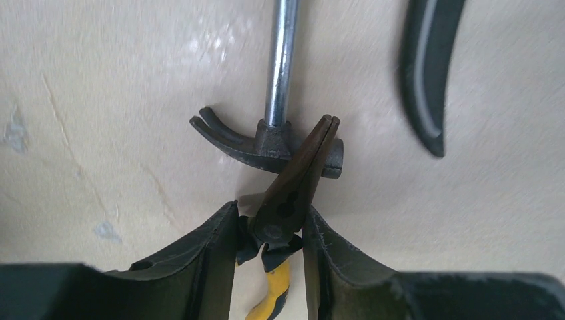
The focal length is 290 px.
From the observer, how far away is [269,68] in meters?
0.109

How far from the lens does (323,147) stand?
112mm

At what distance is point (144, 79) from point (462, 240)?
175 millimetres

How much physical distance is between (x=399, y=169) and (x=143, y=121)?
0.403 ft

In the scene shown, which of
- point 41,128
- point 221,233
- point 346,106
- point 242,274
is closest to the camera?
point 221,233

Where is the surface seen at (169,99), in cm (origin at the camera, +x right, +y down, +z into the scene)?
(-5.3, -2.9, 12.9)

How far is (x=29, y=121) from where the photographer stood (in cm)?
14.2

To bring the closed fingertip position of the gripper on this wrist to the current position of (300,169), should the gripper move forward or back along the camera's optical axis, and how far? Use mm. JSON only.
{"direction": "back", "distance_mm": 35}

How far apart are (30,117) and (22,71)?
0.023m

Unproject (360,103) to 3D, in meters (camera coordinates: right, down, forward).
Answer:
(0.031, -0.025, 0.120)

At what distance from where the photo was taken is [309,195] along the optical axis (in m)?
0.118

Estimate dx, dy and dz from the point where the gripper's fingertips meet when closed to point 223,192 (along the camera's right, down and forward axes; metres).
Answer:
(-0.025, -0.009, 0.002)

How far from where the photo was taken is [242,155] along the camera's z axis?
12.4 centimetres

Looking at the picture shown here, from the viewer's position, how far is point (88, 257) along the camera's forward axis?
0.622ft

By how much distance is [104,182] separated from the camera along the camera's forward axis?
157 mm

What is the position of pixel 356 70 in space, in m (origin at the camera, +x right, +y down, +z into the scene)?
(0.028, -0.037, 0.114)

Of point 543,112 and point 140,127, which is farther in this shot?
point 140,127

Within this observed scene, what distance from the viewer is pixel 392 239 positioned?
15.4 centimetres

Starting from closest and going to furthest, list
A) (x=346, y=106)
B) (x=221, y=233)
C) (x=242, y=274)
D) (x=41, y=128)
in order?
(x=221, y=233)
(x=346, y=106)
(x=41, y=128)
(x=242, y=274)

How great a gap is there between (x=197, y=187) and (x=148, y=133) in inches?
1.41

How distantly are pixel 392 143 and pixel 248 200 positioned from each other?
77 millimetres

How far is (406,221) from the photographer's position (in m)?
0.147

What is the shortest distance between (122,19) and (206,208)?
9.6 cm

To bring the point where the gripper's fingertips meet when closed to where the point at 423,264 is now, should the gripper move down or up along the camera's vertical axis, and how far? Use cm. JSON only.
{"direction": "down", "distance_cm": 3.3}

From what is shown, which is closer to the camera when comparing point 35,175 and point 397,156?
point 397,156

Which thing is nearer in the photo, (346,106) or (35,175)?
(346,106)

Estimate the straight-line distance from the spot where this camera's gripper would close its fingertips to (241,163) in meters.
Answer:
0.029
